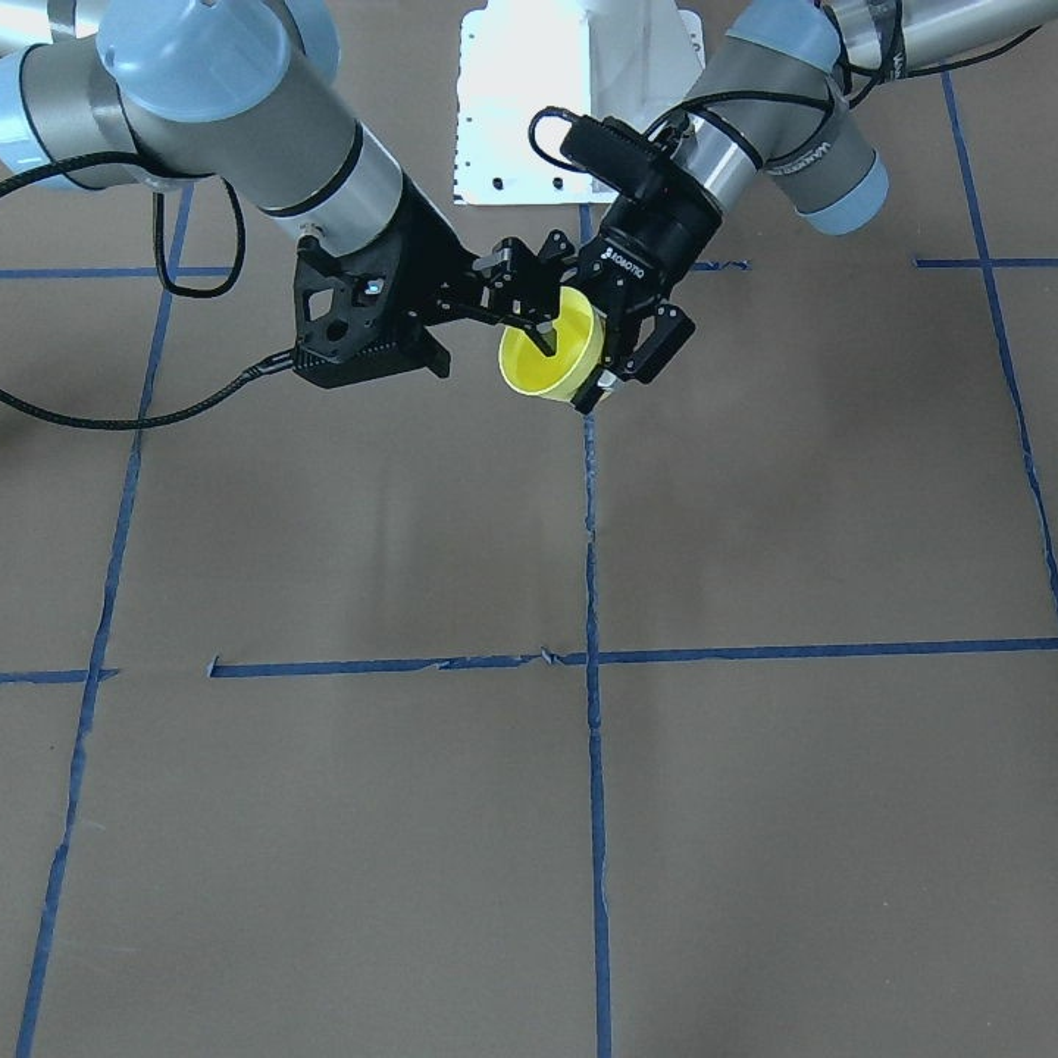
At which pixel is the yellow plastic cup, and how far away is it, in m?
(578, 322), 0.768 m
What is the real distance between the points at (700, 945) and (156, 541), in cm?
55.4
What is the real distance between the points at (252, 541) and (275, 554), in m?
0.024
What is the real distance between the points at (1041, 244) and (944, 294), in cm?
12.2
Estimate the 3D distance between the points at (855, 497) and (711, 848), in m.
0.332
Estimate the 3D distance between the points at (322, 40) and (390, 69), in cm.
47.1
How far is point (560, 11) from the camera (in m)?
0.900
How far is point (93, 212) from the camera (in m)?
0.997
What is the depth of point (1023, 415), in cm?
95.5
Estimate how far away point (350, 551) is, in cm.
87.0
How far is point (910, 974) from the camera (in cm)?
74.9
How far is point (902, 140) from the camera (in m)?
1.081
